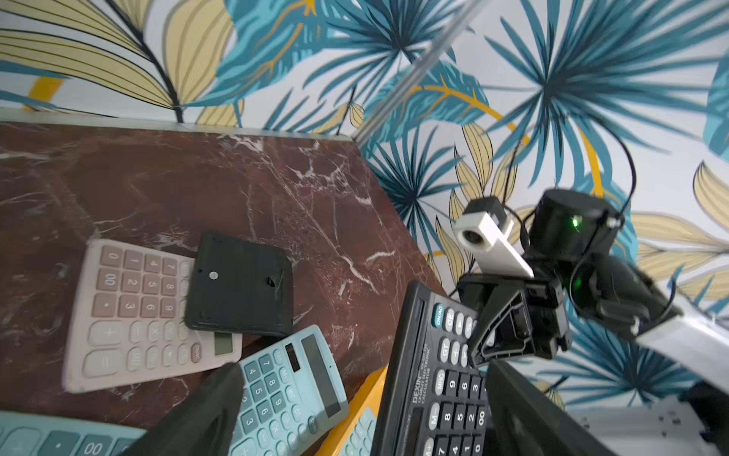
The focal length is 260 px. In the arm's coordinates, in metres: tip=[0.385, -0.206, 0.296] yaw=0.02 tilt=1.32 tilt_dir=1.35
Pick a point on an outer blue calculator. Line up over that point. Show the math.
Outer blue calculator: pixel (294, 406)
Spot straight below the gripper: (166, 442)
Gap right in the image ≈ 0.116 m
Gap up in the image ≈ 0.039 m
Image right, in the arm's axes = (cos(yaw), sin(yaw)) = (cos(0.02), sin(0.02)) = (1.000, 0.020)
Image up, in the arm's axes = (-sin(yaw), cos(yaw)) = (-0.020, 1.000)
Move = gap right × image right + gap up × image up = 0.116 × (1.000, 0.020) + 0.039 × (-0.020, 1.000) = (0.115, 0.041) m
New position = tip + move = (0.385, -0.206) + (0.115, 0.041) = (0.500, -0.165) m
Length of the move = √(0.115² + 0.041²) = 0.122 m
Lined up already (within 0.02 m)? 0.122 ≥ 0.02, so no
